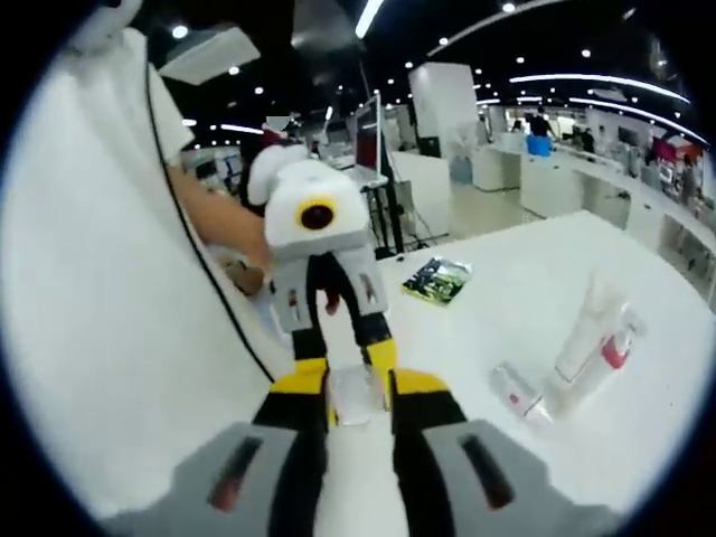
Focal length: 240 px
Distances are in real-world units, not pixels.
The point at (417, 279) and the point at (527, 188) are 2775 millimeters apart.
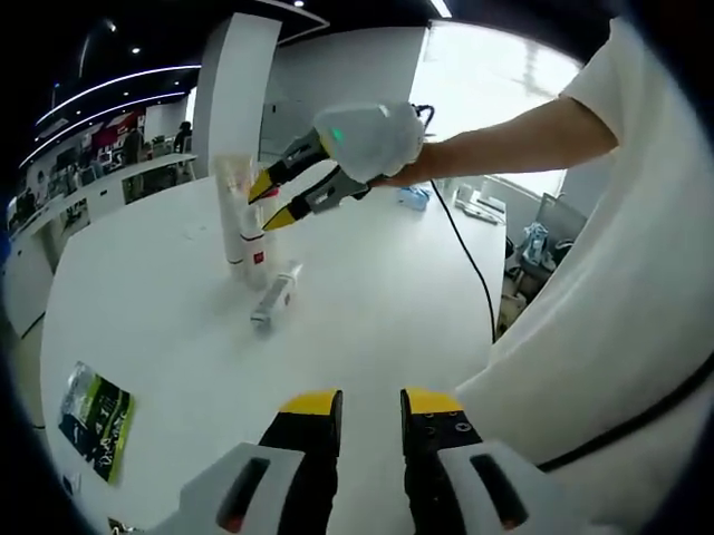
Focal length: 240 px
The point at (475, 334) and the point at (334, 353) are 207 millimeters apart.
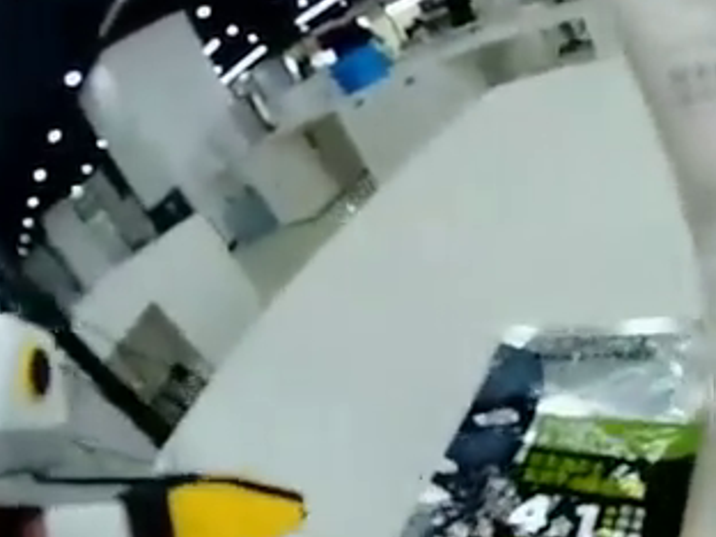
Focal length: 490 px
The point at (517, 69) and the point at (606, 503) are 3228 millimeters apart.
